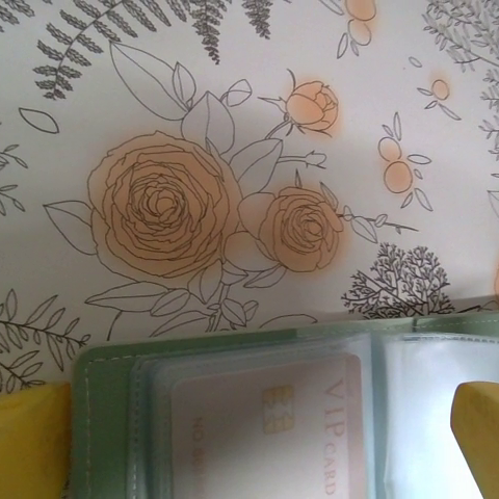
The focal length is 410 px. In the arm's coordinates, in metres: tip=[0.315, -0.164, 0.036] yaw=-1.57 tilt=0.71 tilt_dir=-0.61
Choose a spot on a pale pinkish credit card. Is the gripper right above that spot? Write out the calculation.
Pale pinkish credit card: pixel (274, 431)
Spot straight below the gripper: (269, 391)
Gap right in the image ≈ 0.002 m
Gap up in the image ≈ -0.010 m
Image right, in the arm's axes = (cos(yaw), sin(yaw)) = (cos(-1.57), sin(-1.57)) = (0.001, -1.000)
Image up, in the arm's axes = (-sin(yaw), cos(yaw)) = (1.000, 0.001)
Move = gap right × image right + gap up × image up = 0.002 × (0.001, -1.000) + (-0.010) × (1.000, 0.001) = (-0.010, -0.002) m
Goal = tip + move = (0.315, -0.164) + (-0.010, -0.002) = (0.305, -0.166) m
Distance to move = √((-0.010)² + (-0.002)²) = 0.010 m
Lined up (within 0.02 m)? 0.010 < 0.02, so yes
